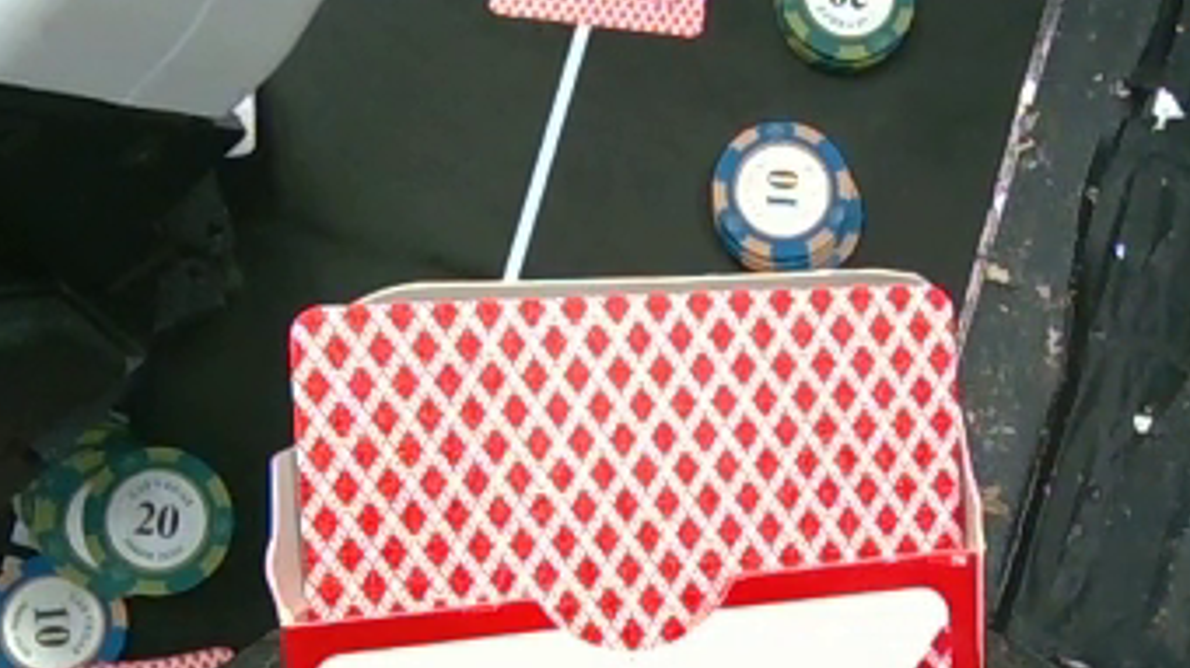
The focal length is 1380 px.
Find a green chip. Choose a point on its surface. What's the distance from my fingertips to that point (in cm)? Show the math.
Where the fingertips would meet: pixel (657, 658), depth ≈ 14.9 cm
Green chip: pixel (159, 512), depth ≈ 36.7 cm
Forward = object depth − fingertip depth = 36.7 − 14.9 = 21.8 cm
Right of the fingertips ≈ -13.6 cm
Down from the fingertips ≈ -1.2 cm
Total distance = √(forward² + right² + down²) = √(21.8² + (-13.6)² + (-1.2)²) = 25.7 cm
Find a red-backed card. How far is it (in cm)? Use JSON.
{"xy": [635, 662], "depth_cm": 12.9}
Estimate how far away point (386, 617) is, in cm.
12.7
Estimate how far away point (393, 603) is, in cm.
12.7
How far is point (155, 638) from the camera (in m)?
0.388
